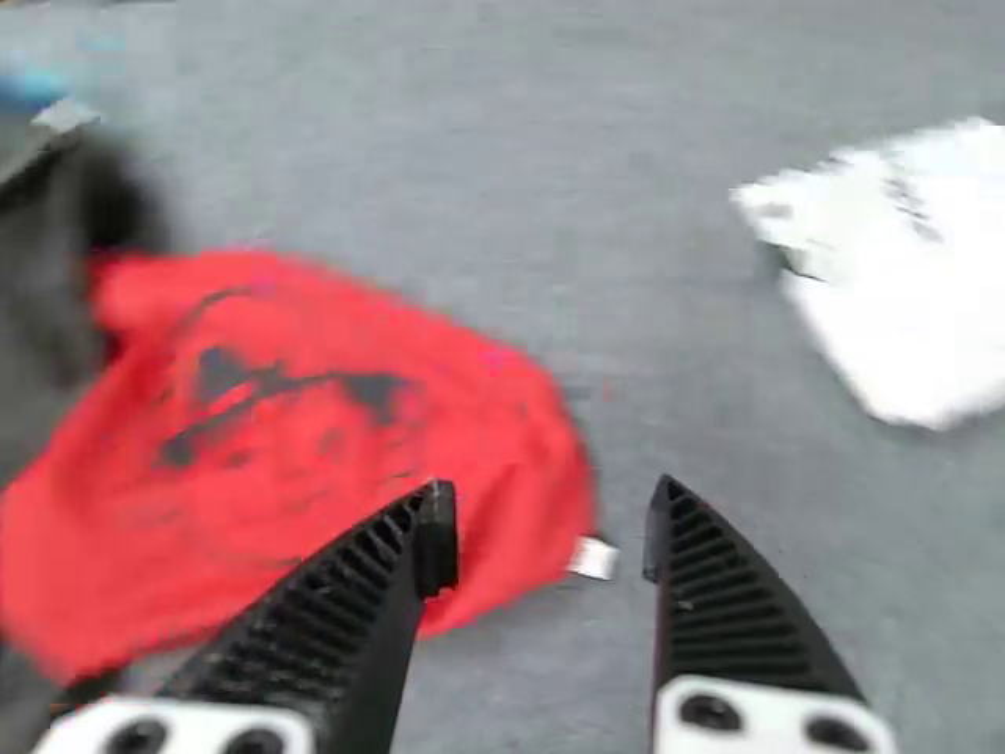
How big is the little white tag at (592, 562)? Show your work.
Real size ≈ 1.8 cm
Endpoints: (588, 576), (600, 539)
Size in the image = √((600 - 588)² + (576 - 539)²) = 39 px
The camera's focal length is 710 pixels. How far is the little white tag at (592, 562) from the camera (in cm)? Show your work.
Distance = focal length × real size / size in the image = 710 × 1.8 / 39 = 32.8 cm
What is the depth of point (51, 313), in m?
0.331
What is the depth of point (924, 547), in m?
0.351
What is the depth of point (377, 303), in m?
0.365
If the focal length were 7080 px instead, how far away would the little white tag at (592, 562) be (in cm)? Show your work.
Distance = focal length × real size / size in the image = 7080 × 1.8 / 39 = 326.8 cm
